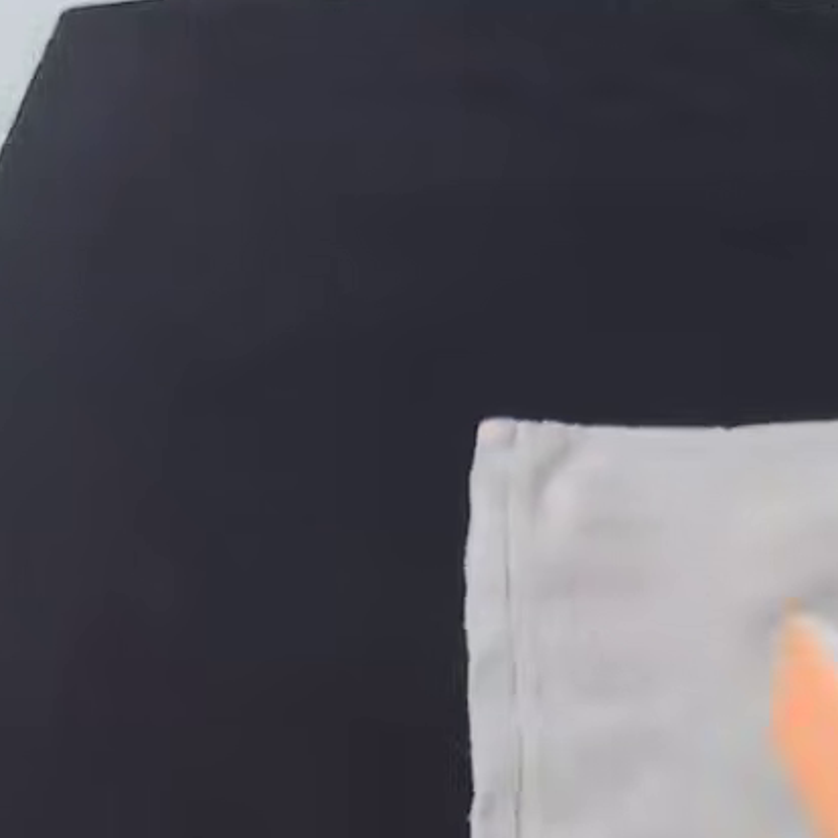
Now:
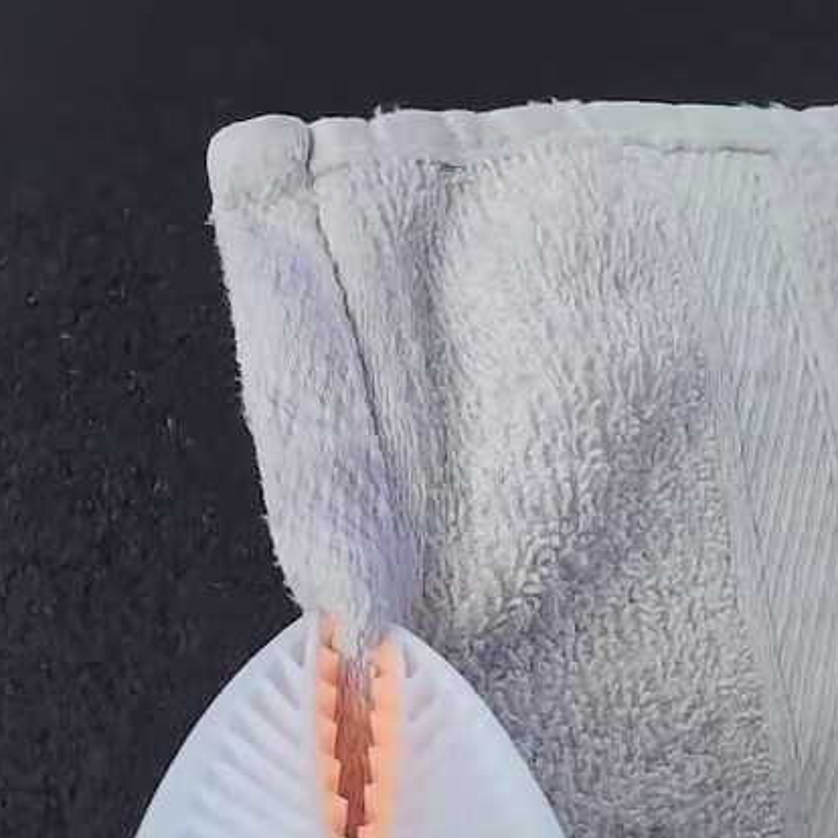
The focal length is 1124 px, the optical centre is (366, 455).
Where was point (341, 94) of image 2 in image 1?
[530, 404]
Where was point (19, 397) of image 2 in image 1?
[390, 501]
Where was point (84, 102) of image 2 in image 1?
[422, 390]
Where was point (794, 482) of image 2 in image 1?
[682, 562]
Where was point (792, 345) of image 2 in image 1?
[691, 515]
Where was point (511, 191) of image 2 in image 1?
[590, 449]
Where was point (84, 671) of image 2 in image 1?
[405, 597]
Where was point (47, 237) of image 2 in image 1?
[405, 443]
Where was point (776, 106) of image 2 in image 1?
[716, 424]
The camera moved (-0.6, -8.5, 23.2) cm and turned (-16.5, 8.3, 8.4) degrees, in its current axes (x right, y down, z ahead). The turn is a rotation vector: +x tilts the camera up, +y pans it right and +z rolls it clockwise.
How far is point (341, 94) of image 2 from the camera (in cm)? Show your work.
Same point in image 1: (530, 404)
Lens distortion: too large to triangulate
Depth by eye ~ 16.6 cm
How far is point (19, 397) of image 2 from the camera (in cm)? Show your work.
Same point in image 1: (390, 501)
Lens distortion: too large to triangulate
Depth by eye ~ 14.8 cm
